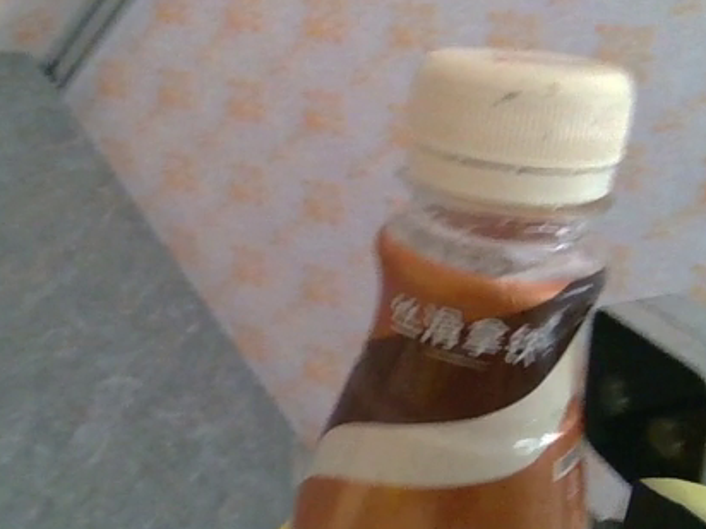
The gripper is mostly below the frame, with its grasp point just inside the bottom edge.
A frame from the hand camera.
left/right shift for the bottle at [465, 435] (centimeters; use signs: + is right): 2.7
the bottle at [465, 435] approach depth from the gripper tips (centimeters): 1.4
